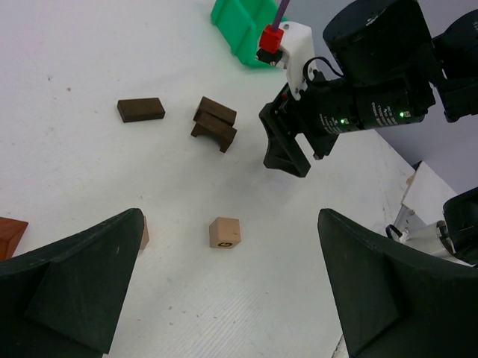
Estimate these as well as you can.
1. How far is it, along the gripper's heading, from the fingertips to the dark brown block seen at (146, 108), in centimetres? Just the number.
28.1
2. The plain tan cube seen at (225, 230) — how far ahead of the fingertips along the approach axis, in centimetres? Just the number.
11.2
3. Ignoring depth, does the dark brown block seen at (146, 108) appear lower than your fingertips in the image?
no
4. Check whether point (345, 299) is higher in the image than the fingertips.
no
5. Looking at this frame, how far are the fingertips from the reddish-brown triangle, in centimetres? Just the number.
24.6
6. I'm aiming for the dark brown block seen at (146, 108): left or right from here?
left
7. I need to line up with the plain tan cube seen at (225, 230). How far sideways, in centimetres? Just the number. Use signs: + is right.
-1.4
